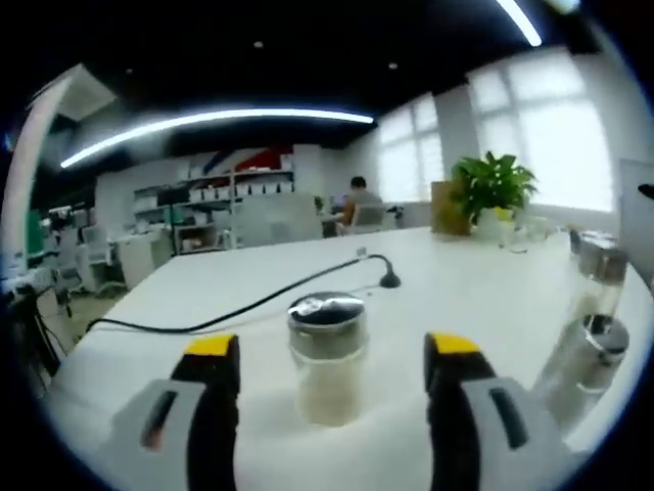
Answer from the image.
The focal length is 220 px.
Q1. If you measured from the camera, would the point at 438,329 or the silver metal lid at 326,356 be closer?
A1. The silver metal lid at 326,356.

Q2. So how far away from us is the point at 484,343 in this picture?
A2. 16.8 centimeters.

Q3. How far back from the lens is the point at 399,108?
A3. 324.5 centimeters.

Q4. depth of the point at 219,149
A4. 421.8 centimeters.

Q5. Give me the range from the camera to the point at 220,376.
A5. 6.5 centimeters.

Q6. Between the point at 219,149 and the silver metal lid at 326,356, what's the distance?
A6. 543.0 centimeters.

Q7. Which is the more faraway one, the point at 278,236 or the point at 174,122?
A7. The point at 174,122.

